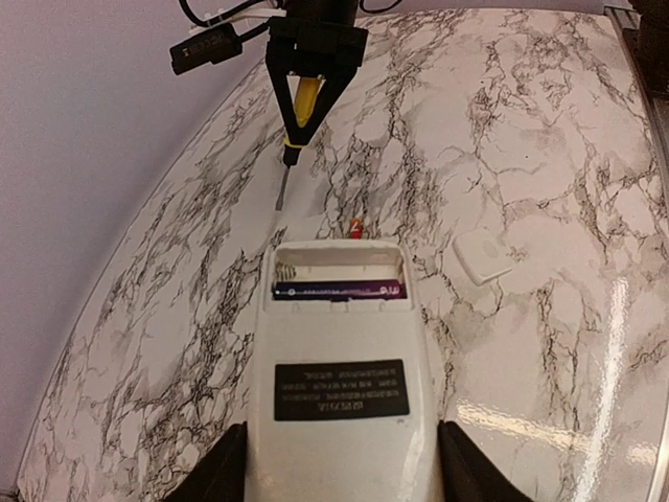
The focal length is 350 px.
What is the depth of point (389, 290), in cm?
12.0
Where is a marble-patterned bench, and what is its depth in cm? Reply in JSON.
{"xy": [544, 146], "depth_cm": 31.5}
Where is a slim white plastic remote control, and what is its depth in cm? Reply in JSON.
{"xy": [340, 418], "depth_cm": 8.7}
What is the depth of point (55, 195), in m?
0.42
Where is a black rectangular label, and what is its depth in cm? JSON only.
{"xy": [342, 389], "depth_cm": 9.3}
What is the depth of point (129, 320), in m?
0.40
